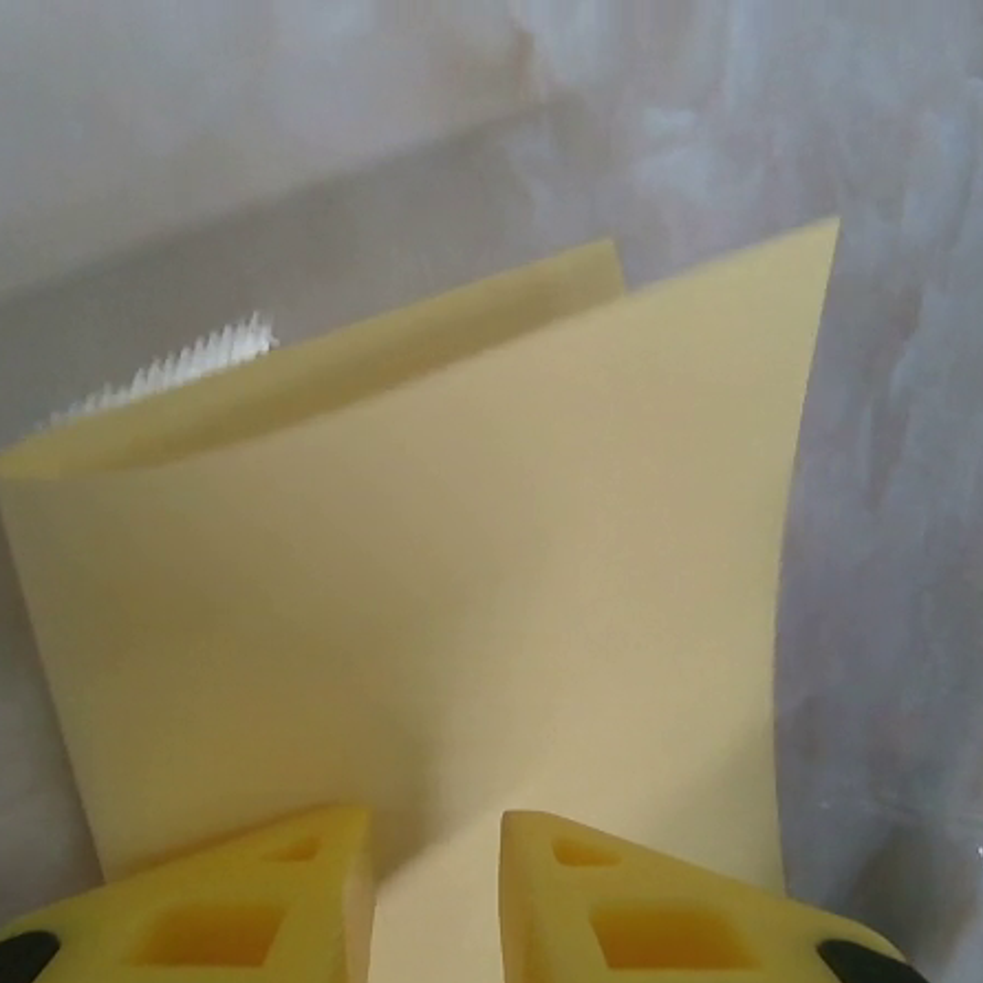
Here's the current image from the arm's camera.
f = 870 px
Give the horizontal offset in the image from the fingertips to the paper at [463, 591].
0.3 cm to the right
What's the forward offset of the paper at [463, 591] from the fingertips along the tool axis?
2.0 cm
wrist view, fingers at the paper at [463, 591], up or down?
up
